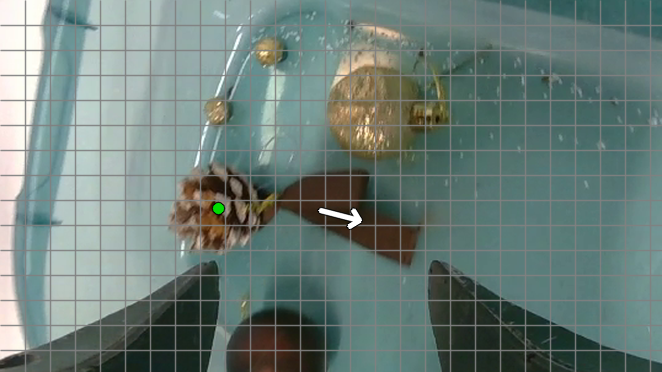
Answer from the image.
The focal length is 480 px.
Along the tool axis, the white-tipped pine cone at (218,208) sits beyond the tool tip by 65 mm.
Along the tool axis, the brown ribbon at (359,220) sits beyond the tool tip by 53 mm.
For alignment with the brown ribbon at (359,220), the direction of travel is right.
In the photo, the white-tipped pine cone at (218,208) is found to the left of the gripper.
